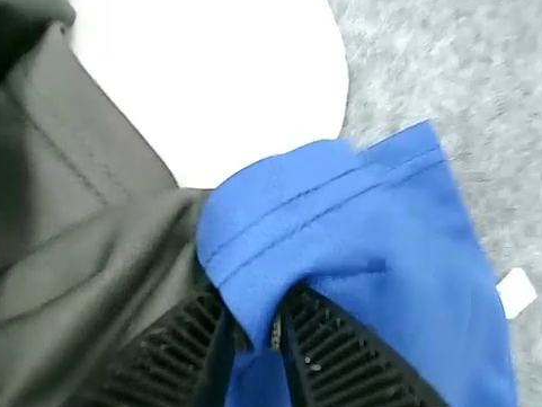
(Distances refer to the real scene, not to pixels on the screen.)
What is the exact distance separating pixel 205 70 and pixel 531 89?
13.7cm

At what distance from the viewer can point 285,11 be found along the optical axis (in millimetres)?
193

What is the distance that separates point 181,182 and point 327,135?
0.06 m

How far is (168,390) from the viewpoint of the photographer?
0.09 m

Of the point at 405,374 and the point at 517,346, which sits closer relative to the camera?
the point at 405,374

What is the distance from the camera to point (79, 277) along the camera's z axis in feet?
0.51

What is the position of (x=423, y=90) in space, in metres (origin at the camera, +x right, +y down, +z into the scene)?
(0.062, -0.046, 0.207)

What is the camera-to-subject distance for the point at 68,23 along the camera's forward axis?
18.1cm

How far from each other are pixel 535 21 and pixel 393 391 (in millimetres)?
186

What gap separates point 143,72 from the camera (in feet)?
0.61

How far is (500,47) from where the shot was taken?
0.691 ft

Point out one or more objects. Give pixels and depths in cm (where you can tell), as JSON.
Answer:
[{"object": "dark olive cloth", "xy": [24, 218], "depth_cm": 17.0}, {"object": "blue shirt", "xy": [385, 274]}, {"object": "small white tag", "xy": [514, 292], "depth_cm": 21.9}]

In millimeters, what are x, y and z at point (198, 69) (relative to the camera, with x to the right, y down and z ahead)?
(-26, -49, 188)

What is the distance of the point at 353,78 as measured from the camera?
0.20 m

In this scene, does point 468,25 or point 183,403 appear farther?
point 468,25

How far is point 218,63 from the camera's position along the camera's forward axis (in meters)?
0.19

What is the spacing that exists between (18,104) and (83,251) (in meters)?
0.05

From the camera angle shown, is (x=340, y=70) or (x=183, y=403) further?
(x=340, y=70)
